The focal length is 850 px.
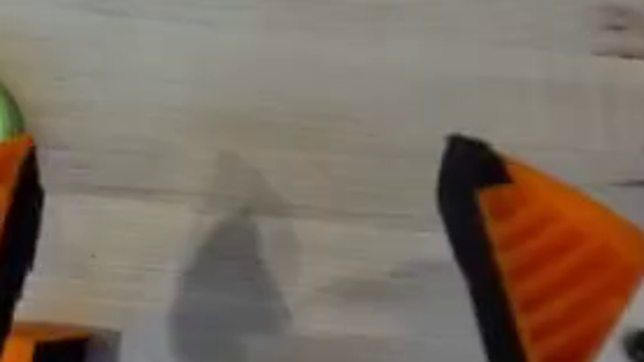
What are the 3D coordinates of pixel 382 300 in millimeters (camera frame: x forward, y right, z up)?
(396, 26, -54)

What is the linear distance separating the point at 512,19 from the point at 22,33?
0.241 metres

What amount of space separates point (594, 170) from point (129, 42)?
0.228 metres

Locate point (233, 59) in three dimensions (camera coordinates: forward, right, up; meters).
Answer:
(0.411, -0.043, 0.060)

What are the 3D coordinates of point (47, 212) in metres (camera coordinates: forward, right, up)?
(0.397, -0.131, -0.015)

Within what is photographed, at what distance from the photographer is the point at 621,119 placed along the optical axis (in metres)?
0.411

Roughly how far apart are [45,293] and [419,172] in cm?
18.4

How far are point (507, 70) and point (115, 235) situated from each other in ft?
0.663

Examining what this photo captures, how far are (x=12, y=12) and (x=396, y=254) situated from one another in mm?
223

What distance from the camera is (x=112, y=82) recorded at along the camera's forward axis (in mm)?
407

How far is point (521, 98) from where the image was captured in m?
0.411

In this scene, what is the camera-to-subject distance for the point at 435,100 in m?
0.410

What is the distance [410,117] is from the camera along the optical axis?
409 millimetres

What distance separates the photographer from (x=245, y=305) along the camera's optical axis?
394 mm

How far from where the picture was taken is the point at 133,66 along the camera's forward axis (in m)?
0.409

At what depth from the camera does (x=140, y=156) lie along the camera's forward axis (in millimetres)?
402

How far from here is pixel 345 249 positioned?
0.399 m

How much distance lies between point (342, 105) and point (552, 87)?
0.098 m
